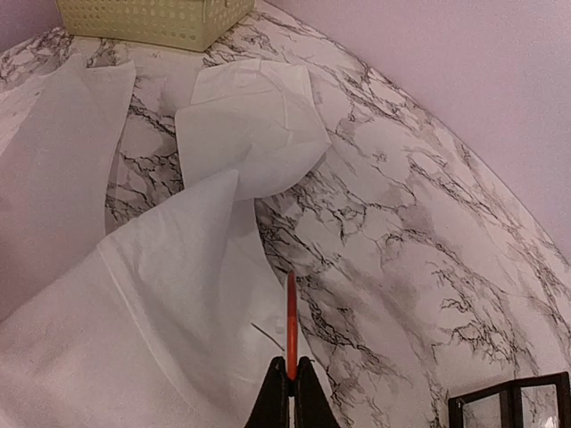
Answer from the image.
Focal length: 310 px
Length of the straight line joining the spot at (489, 367) and the spot at (54, 226)? Use centimetres.
About 38.8 centimeters apart.
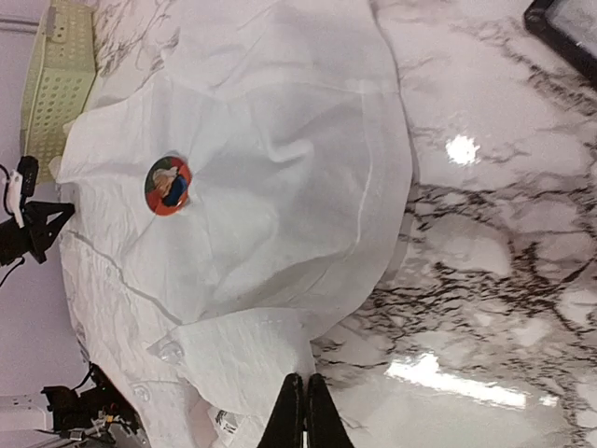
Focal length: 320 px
Length of the straight line joining the spot at (413, 23) and the spot at (208, 23)? Use centimetres.
About 14.6 centimeters apart.
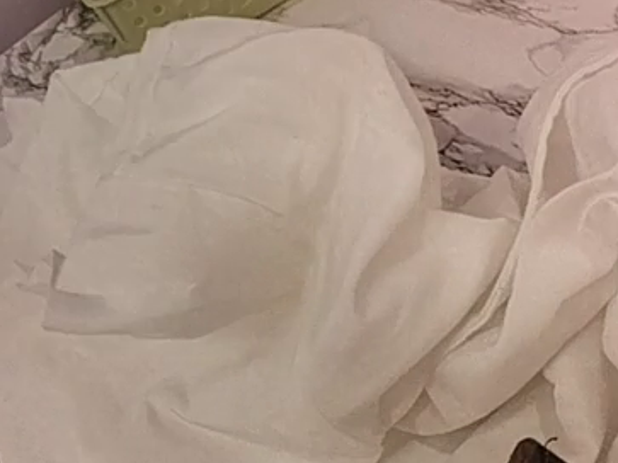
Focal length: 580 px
Length of the straight line joining the spot at (601, 213) and the spot at (179, 85)? Use centimetres.
About 15.0 centimeters apart.
